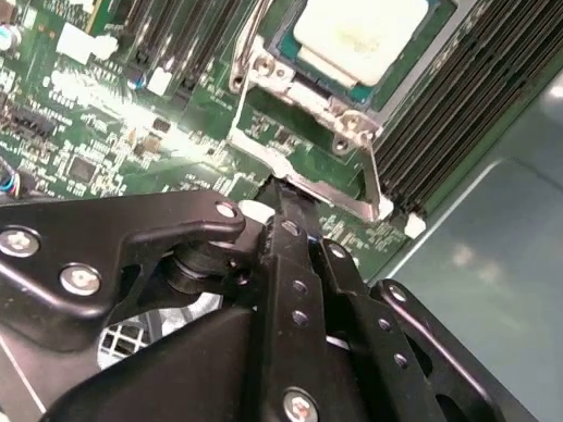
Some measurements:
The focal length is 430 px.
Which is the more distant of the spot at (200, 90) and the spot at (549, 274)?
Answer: the spot at (200, 90)
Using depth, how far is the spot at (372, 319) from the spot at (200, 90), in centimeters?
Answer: 13.4 centimetres
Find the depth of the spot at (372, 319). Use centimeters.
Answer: 9.6 centimetres
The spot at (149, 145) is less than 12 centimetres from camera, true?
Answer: no
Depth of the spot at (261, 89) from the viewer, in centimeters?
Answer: 19.2 centimetres
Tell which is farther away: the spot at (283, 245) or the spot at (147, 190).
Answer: the spot at (147, 190)
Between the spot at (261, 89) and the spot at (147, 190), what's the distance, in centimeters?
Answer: 7.4 centimetres
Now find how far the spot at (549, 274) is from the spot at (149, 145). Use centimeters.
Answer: 17.0 centimetres
